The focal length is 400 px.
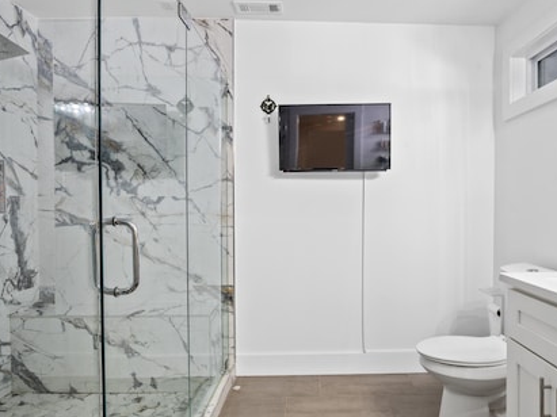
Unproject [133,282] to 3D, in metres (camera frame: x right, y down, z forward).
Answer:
(-0.53, 0.27, 1.54)

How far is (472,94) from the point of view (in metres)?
2.73

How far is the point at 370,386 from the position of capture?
2544mm

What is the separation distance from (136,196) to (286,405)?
60.1 inches

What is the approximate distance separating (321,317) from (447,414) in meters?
1.05

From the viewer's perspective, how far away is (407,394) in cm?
240

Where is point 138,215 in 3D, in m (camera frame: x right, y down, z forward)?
(-0.53, 0.03, 1.62)

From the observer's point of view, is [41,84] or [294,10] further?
[294,10]

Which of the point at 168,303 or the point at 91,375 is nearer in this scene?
the point at 91,375

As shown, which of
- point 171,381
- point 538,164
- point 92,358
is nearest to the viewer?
point 92,358

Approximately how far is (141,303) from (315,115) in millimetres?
1672

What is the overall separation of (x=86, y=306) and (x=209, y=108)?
1.41 metres

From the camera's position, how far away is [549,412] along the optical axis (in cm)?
115

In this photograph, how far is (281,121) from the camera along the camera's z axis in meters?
2.73

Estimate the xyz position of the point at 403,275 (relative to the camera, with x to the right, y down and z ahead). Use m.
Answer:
(0.88, 0.47, 2.76)

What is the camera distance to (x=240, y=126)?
2.82 meters

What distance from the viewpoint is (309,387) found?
2564 mm

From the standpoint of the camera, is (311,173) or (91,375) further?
(311,173)

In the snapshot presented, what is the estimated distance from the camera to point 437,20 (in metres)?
2.68

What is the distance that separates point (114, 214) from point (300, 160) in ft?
4.89

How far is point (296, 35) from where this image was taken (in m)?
2.78

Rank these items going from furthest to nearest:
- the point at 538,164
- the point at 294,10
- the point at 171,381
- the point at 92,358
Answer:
the point at 294,10 > the point at 538,164 > the point at 171,381 > the point at 92,358

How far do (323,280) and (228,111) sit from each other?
52.5 inches
